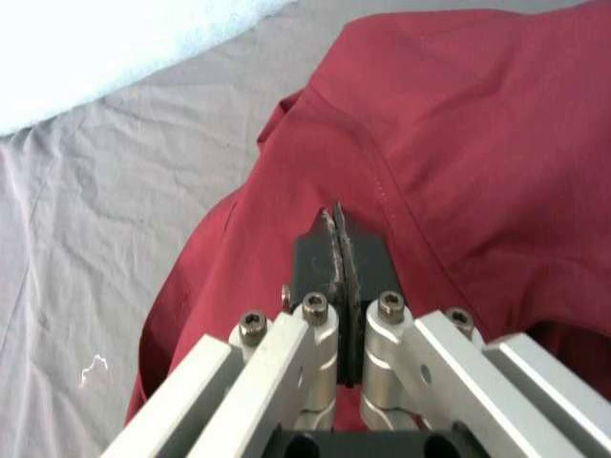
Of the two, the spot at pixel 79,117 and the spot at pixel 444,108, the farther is the spot at pixel 79,117.
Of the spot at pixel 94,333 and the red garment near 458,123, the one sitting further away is the spot at pixel 94,333.
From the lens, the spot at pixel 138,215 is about 13 inches away.
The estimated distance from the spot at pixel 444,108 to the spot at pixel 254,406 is 5 inches.
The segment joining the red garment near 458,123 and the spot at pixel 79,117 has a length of 19 inches.
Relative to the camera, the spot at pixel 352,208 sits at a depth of 6 inches.
